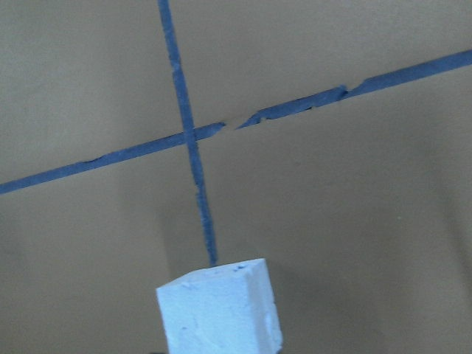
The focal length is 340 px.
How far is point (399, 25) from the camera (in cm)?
23.9
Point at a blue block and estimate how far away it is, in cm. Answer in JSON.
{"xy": [218, 310], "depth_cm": 20.0}
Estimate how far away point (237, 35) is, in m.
0.28
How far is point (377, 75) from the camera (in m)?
0.24
